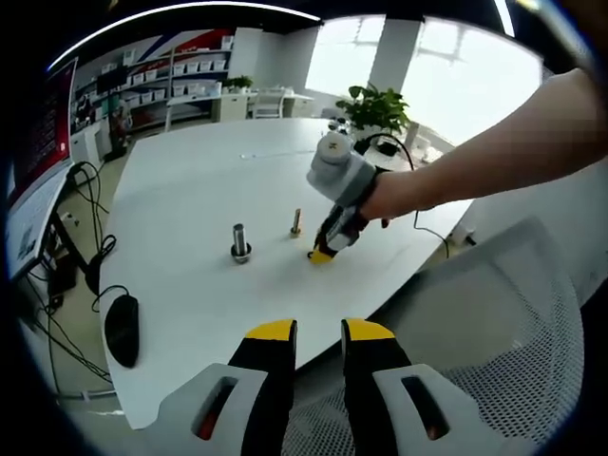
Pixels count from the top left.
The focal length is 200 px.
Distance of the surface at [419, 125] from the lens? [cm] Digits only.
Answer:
105.6
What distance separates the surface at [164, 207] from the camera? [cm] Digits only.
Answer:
37.1
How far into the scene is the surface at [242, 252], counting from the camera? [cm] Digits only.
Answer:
30.7
